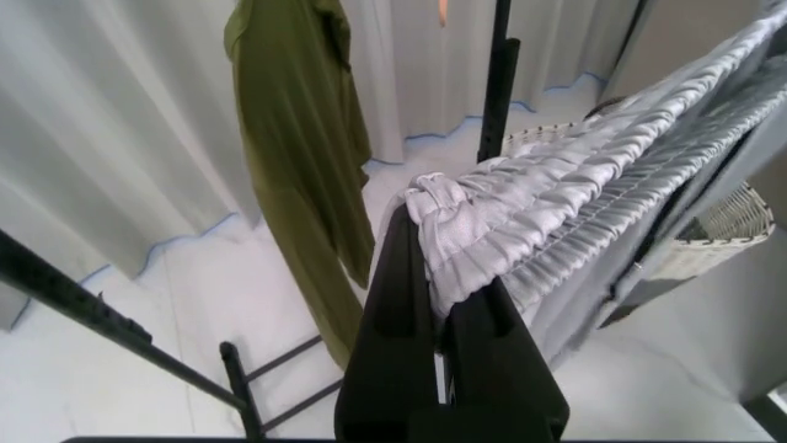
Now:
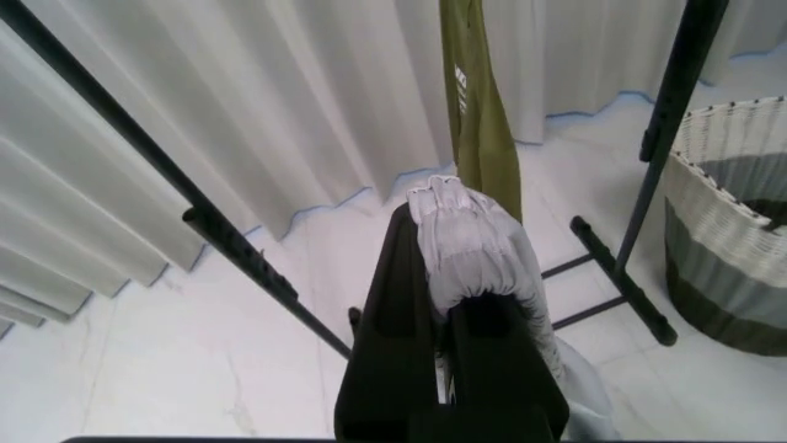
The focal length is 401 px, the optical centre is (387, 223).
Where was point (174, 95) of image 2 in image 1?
out of view
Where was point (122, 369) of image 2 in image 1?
out of view
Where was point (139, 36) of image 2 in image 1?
out of view
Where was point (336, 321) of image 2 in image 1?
[206, 361]
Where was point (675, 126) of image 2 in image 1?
[498, 147]
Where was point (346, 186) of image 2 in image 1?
[210, 213]
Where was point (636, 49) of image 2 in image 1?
[474, 80]
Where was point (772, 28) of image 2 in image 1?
[568, 68]
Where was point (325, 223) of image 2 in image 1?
[188, 254]
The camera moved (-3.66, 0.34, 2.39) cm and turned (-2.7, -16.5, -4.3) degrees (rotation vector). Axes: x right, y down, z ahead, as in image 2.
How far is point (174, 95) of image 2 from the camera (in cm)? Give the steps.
Same point in image 1: out of view, so can't triangulate
Depth by eye ~ 103.5 cm
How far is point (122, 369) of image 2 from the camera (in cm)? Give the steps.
Same point in image 1: out of view, so can't triangulate
Depth by eye ~ 131.5 cm
